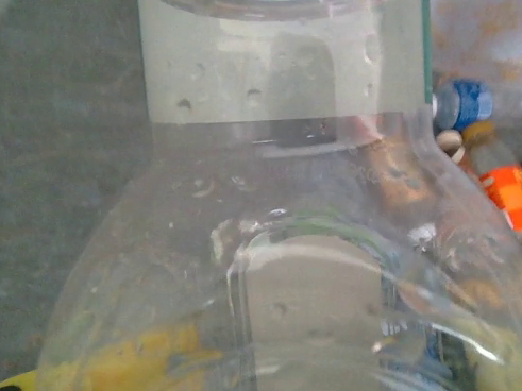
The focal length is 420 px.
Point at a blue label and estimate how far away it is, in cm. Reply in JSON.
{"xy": [474, 95], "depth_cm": 50.6}
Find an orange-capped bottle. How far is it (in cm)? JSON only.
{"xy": [498, 169], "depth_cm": 47.4}
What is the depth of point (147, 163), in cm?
43.1
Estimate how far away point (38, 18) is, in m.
0.48
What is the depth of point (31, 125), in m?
0.42
